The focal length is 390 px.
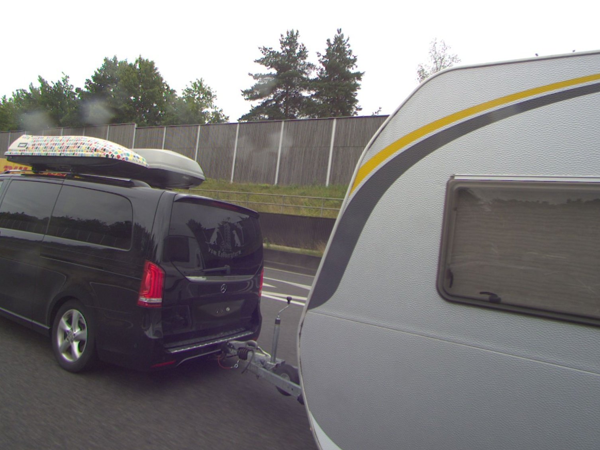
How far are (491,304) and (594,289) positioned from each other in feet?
1.24

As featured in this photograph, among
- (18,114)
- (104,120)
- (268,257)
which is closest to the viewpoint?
(268,257)

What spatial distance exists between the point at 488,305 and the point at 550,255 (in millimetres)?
323

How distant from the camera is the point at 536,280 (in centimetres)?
176

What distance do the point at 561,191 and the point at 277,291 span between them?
1.81 metres

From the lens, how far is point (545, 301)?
175 cm

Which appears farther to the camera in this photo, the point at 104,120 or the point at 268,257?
the point at 104,120

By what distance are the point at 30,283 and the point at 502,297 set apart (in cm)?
422

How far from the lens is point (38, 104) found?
4288 centimetres

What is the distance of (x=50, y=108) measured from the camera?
4436cm

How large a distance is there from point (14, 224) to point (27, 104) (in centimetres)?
5390

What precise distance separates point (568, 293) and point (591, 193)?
412 millimetres

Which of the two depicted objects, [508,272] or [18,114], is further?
[18,114]

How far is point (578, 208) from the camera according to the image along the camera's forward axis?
5.64 feet

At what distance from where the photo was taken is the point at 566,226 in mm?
1733

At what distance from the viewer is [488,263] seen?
70.7 inches

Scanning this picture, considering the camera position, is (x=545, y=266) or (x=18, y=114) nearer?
(x=545, y=266)

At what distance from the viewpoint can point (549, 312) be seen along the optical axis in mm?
1754

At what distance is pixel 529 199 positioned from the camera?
6.00ft

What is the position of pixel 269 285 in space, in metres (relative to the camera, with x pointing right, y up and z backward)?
(-0.22, -0.40, -2.70)

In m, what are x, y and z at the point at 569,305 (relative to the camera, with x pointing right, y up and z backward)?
(1.13, -0.33, -1.72)

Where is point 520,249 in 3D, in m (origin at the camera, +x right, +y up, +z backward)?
(0.98, -0.11, -1.82)

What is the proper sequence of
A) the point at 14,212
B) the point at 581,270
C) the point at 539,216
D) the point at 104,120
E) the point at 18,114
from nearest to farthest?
the point at 581,270, the point at 539,216, the point at 14,212, the point at 104,120, the point at 18,114
